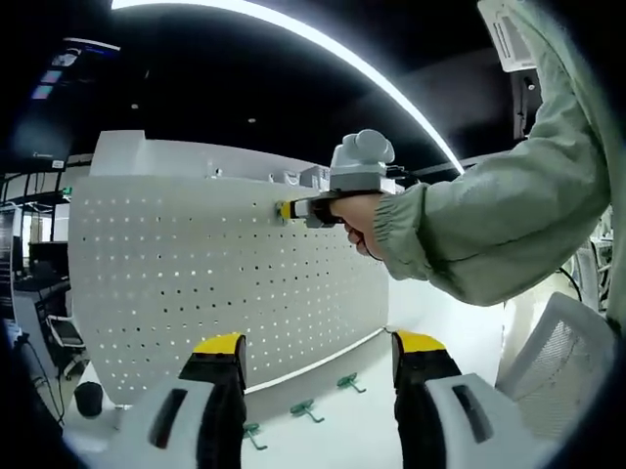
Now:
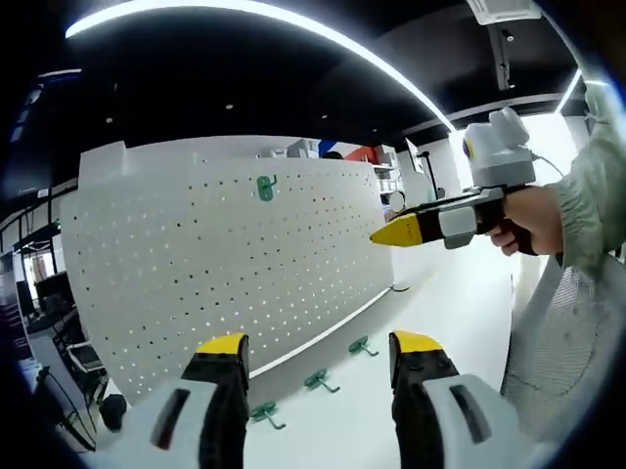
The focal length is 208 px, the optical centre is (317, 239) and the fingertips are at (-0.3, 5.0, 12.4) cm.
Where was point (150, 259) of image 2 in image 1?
[155, 263]
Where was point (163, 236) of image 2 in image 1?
[173, 244]
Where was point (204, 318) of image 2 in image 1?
[201, 332]
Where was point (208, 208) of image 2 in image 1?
[220, 224]
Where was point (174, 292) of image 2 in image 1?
[174, 301]
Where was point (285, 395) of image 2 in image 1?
[268, 419]
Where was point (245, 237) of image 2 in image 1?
[250, 262]
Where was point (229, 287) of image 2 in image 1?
[230, 307]
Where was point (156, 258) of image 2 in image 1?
[162, 264]
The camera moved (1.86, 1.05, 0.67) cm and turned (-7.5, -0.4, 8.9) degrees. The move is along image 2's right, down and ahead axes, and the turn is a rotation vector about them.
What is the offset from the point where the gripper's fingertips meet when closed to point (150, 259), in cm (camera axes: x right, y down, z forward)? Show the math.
Same point in image 1: (155, 263)
Lens distortion: too large to triangulate
Depth ≈ 21.8 cm
Right of the camera ≈ -23.2 cm
Down from the camera ≈ 2.8 cm
Offset = (right, down, depth) - fingertips = (-23.2, 2.8, 21.8) - (-0.3, 5.0, 12.4) = (-22.9, -2.2, 9.4) cm
Between the fingers? no
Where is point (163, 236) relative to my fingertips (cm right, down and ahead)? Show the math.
Same point in image 1: (173, 244)
Lens distortion: too large to triangulate
Depth ≈ 23.4 cm
Right of the camera ≈ -21.6 cm
Down from the camera ≈ -0.3 cm
Offset = (right, down, depth) - fingertips = (-21.6, -0.3, 23.4) - (-0.3, 5.0, 12.4) = (-21.3, -5.3, 11.0) cm
Between the fingers? no
